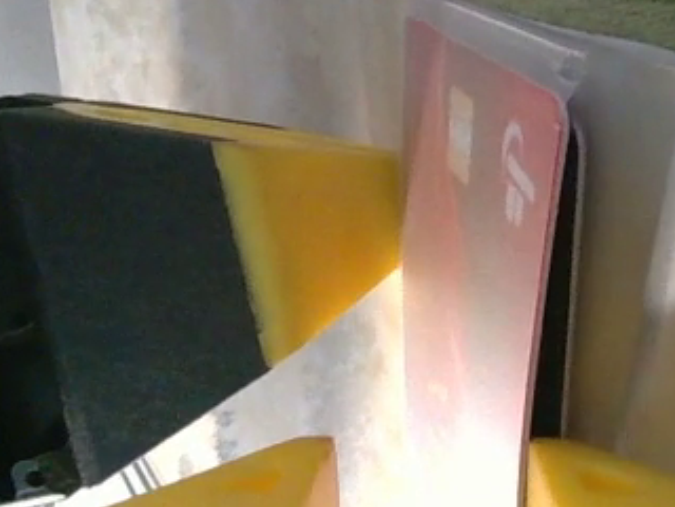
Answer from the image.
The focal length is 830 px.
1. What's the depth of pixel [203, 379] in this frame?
Close to 13.1 cm.
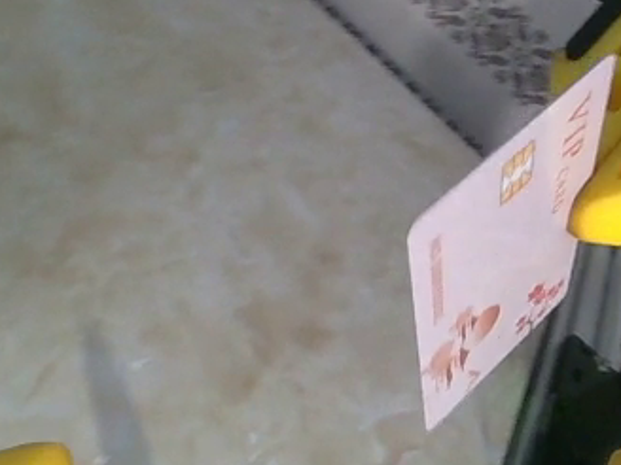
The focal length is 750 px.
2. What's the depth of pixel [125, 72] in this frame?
Close to 50.8 cm.
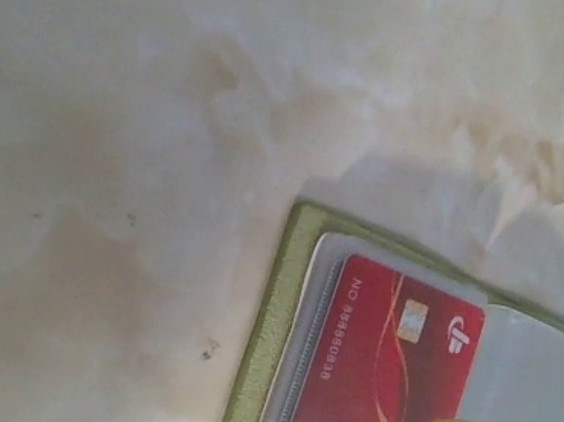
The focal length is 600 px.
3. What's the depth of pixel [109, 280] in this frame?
Close to 13.0 cm.
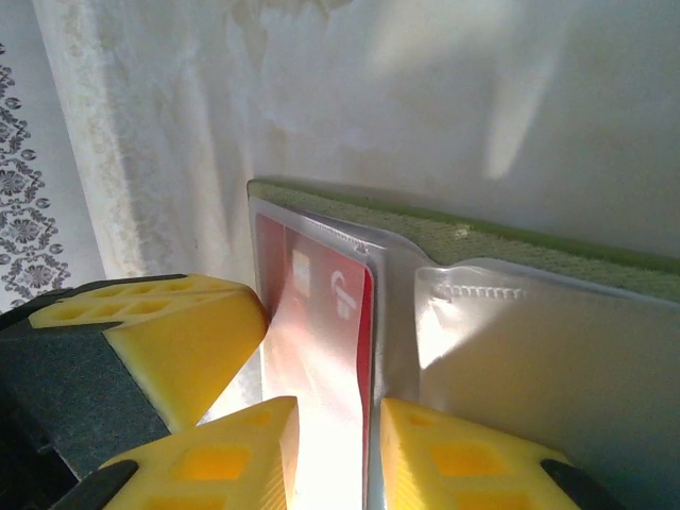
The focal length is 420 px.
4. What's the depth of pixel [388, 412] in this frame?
Close to 8.5 cm.
